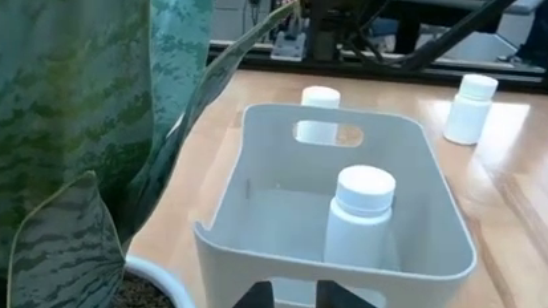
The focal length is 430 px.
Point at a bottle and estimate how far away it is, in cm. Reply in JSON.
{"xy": [474, 100], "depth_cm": 46.0}
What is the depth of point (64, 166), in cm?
8.9
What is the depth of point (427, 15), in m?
0.980
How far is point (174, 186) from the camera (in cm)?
38.9
